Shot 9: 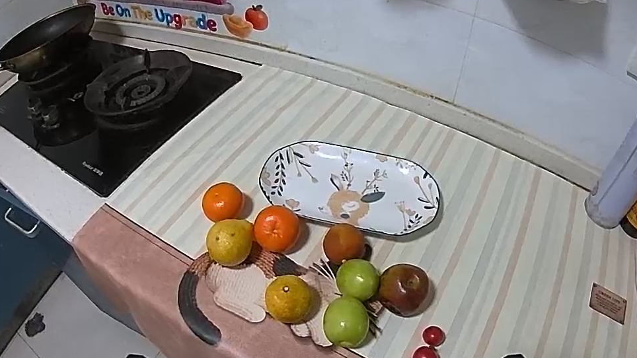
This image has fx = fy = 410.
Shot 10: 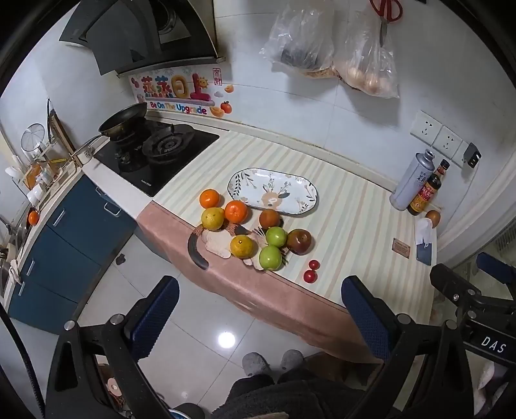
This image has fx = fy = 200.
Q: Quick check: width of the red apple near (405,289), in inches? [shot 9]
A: 2.7 in
